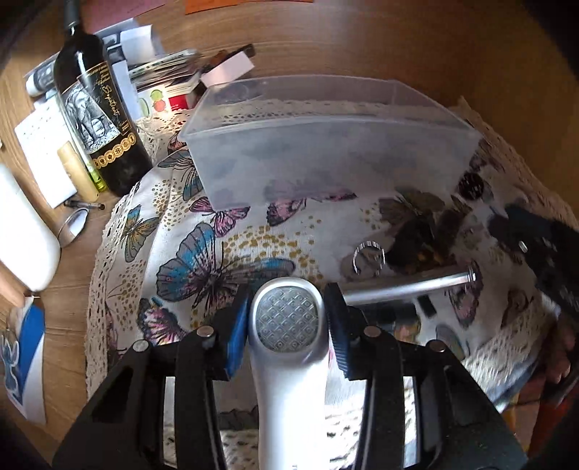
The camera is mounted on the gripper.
lens-to-pixel <381, 124> distance: 130 mm
camera-to-pixel <450, 110> distance: 317 mm
sensor-to-pixel <222, 231> distance: 165 mm
true distance pixel <215, 190> to pixel <320, 246>: 88 mm
est. distance pixel <222, 231> to pixel <381, 124>: 141 mm
estimated 3D distance, pixel <450, 110> to pixel <147, 72>: 527 mm
